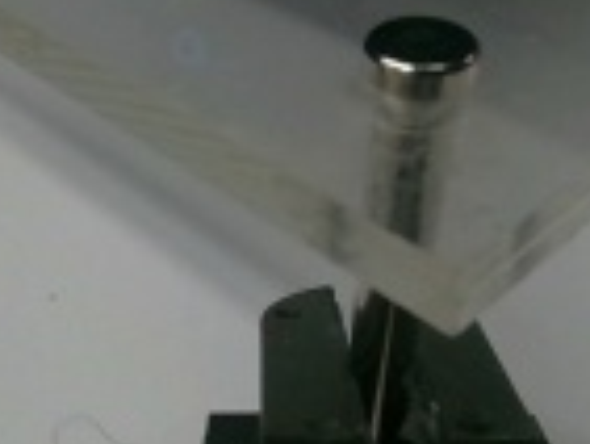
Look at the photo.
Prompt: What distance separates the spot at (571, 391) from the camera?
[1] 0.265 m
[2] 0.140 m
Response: [2] 0.140 m

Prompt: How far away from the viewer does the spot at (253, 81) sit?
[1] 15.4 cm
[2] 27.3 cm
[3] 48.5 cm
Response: [1] 15.4 cm

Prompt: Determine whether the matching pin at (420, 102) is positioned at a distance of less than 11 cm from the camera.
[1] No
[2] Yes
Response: [2] Yes

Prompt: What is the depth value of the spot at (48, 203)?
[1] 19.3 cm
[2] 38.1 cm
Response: [1] 19.3 cm

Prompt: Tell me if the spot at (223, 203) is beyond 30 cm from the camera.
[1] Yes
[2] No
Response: [2] No

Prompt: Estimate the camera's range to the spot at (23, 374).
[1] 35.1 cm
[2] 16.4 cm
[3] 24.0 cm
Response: [2] 16.4 cm

